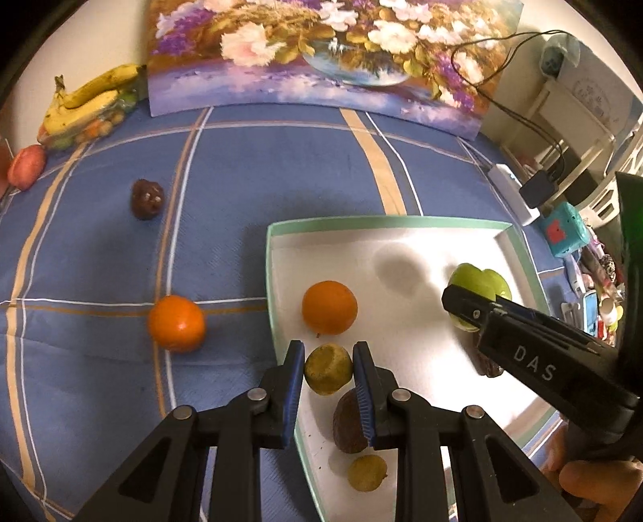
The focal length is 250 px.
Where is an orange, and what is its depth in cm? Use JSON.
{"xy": [329, 307], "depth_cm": 14.3}
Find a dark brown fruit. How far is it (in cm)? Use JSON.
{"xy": [349, 437], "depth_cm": 11.9}
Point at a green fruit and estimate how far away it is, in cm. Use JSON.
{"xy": [367, 472], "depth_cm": 11.3}
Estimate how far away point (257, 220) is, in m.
0.19
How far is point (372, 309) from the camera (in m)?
0.18
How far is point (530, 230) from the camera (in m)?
0.30
